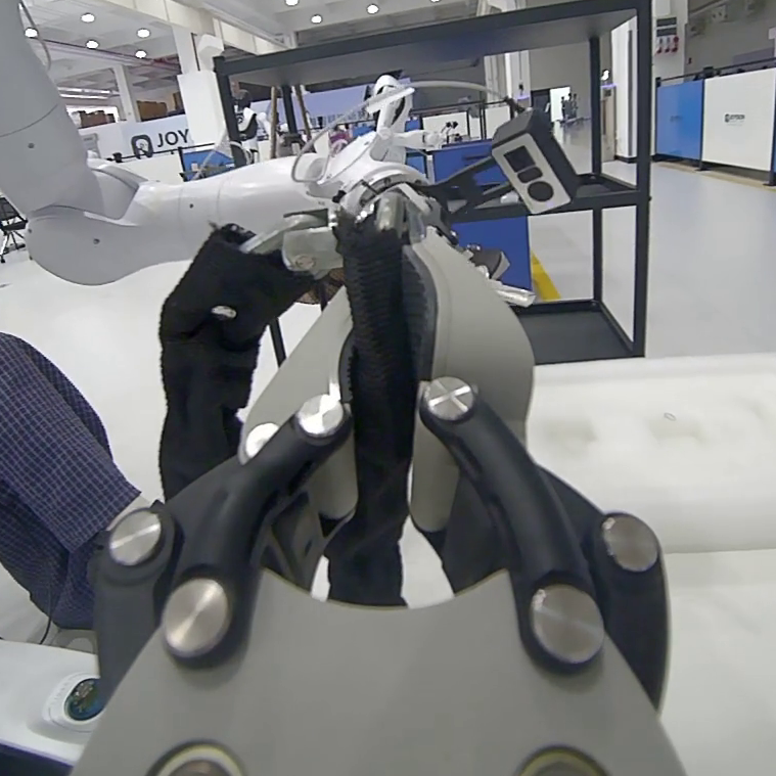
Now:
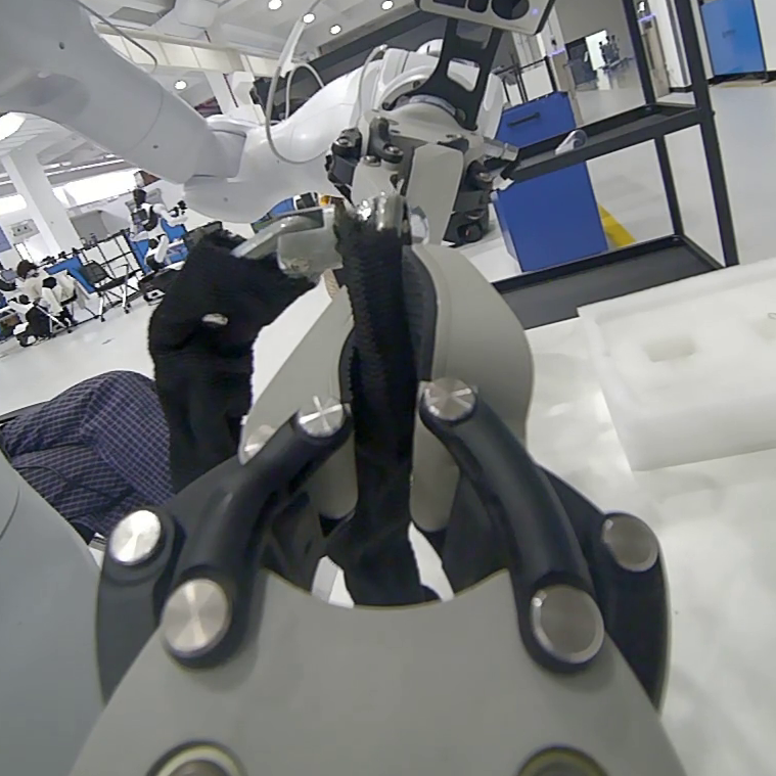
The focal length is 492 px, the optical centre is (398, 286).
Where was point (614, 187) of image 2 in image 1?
[549, 237]
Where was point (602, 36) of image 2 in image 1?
[565, 92]
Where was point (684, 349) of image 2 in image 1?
[584, 434]
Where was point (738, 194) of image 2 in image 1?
[659, 268]
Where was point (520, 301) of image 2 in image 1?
hidden
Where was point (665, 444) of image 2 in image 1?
hidden
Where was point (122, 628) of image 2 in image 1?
on the gripper
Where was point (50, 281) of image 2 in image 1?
out of view
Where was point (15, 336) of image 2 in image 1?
out of view
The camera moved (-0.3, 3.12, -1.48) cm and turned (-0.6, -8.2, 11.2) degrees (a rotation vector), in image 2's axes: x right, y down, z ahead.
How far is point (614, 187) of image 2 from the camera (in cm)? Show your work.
Same point in image 1: (549, 237)
Lens distortion: small
Without the rotation = (549, 237) rotated by (0.6, 8.2, -11.2) degrees = (616, 192)
Parallax in y = 192 - 187 = 5 px, too small to triangulate
Depth by eye ≈ 334.8 cm
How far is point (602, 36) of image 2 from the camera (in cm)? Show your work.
Same point in image 1: (565, 92)
Lens distortion: too large to triangulate
Depth by eye ≈ 543.3 cm
